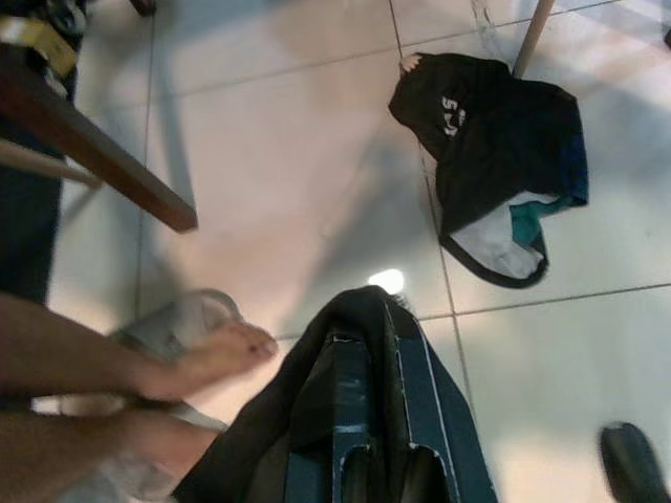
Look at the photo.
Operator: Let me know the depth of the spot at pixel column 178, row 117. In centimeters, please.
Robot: Looks like 87.9 cm.
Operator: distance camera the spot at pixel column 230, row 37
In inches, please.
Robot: Depth: 36.2 in.
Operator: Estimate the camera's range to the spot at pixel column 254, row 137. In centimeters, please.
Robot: Maybe 84.2 cm.
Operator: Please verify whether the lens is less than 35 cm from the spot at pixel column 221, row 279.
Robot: No
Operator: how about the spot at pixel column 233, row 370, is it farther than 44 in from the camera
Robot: No
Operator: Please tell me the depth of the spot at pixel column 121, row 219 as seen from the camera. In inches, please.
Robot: It's roughly 32.6 in from the lens.
